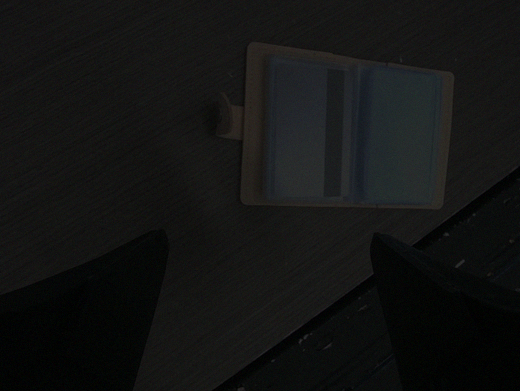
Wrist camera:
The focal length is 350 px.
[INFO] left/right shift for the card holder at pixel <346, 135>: Right by 5 centimeters.
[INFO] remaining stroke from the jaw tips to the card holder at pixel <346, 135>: 11 centimeters.
